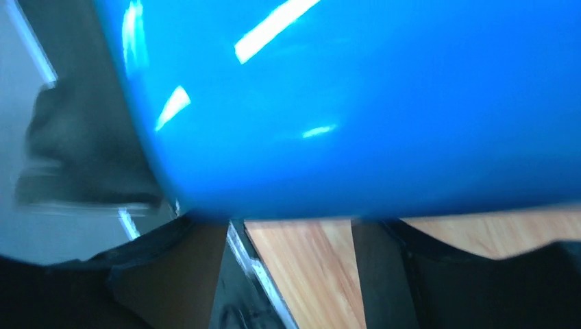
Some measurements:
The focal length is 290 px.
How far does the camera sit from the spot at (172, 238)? 8.7cm
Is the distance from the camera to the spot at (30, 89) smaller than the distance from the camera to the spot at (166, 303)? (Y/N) N
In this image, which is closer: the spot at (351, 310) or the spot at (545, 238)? the spot at (545, 238)
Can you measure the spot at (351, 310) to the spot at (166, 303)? 23.8cm
